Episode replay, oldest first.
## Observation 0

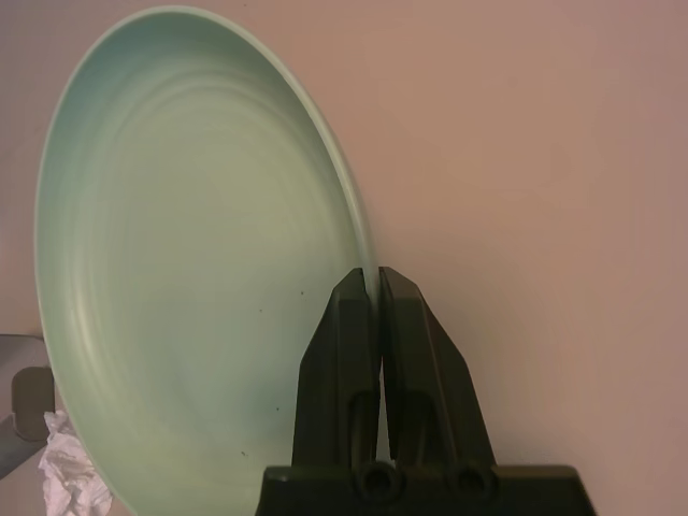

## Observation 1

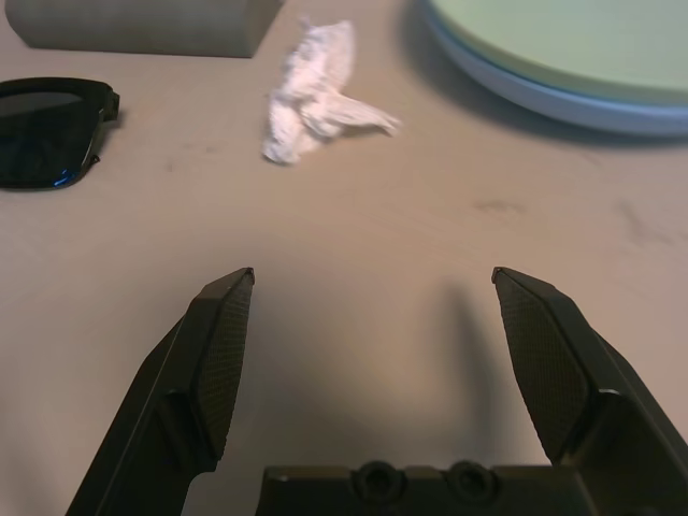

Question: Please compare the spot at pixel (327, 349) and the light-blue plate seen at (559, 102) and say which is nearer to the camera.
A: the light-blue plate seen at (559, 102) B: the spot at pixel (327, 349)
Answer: B

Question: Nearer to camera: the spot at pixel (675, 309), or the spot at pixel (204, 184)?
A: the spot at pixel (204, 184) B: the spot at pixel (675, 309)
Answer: B

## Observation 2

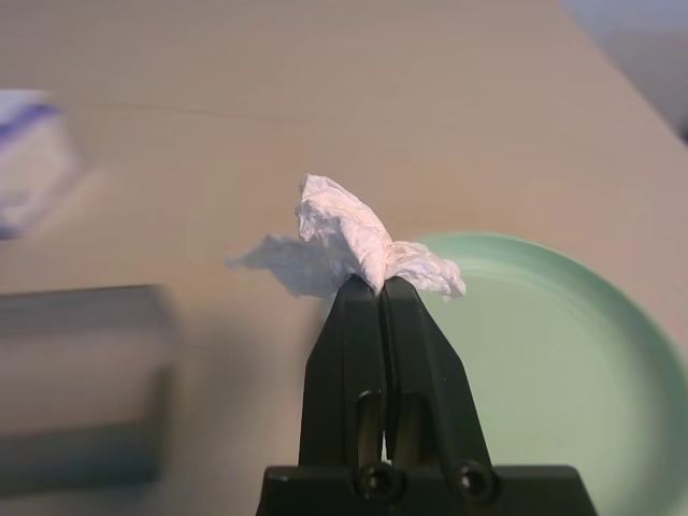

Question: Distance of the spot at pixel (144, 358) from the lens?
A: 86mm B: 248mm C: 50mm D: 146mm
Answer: B

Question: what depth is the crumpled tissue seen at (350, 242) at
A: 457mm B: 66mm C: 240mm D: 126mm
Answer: D

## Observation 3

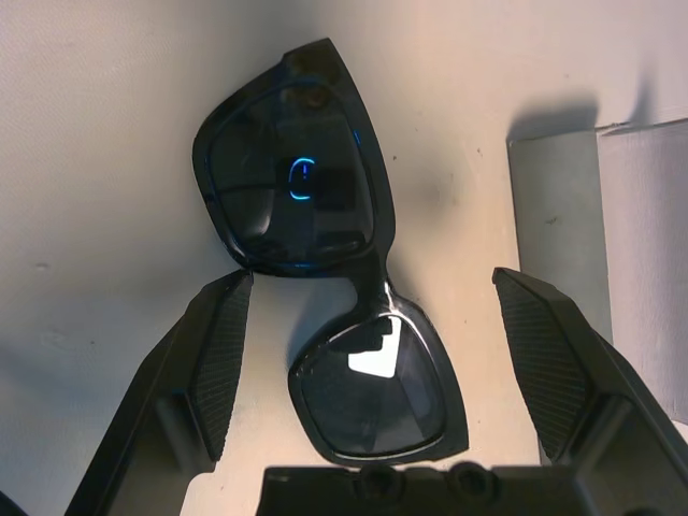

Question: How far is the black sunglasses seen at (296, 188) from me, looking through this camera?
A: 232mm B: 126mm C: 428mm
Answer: B

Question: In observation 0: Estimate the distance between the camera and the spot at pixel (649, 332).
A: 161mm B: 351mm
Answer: A

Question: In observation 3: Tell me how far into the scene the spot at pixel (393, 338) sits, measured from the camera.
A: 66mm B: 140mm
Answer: B

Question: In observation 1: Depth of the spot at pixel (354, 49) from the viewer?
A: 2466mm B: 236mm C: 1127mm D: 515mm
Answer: B

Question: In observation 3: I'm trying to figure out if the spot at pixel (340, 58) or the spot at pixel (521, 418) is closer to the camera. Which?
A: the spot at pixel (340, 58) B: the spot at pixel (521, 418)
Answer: A

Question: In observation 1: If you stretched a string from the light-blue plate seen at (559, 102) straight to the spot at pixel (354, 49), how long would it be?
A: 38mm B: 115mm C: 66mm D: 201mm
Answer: B

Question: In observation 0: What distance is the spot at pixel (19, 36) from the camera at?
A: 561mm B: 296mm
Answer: A

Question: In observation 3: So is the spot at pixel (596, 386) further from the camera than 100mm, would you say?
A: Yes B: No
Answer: B

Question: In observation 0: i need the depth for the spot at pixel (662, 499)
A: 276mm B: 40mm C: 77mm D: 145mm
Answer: D

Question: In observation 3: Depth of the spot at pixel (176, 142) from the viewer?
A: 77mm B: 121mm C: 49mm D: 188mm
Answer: B

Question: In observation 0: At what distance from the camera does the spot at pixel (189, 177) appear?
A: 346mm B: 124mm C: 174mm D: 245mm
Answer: C

